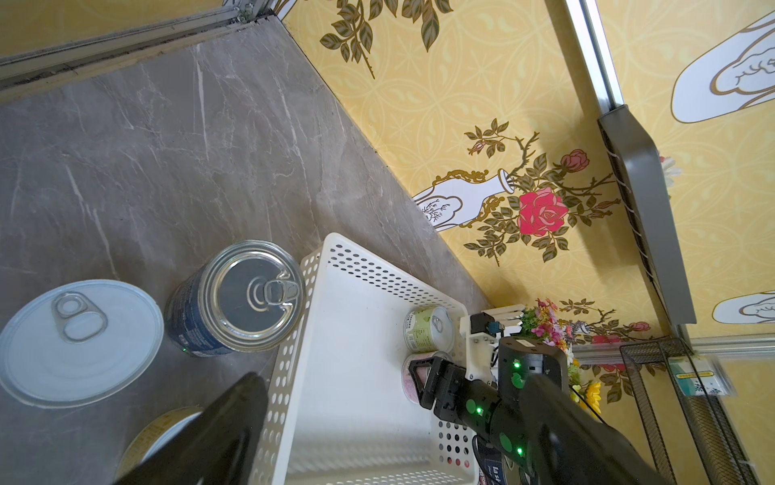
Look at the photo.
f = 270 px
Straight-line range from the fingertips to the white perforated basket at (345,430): 33.2 cm.
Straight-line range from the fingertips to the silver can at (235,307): 16.6 cm.
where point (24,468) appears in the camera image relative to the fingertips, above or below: Below.
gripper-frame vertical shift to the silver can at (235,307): 5.3 cm down.
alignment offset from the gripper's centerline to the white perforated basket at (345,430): 5.8 cm to the left; 29.1 cm down.
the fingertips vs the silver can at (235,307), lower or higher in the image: Lower.
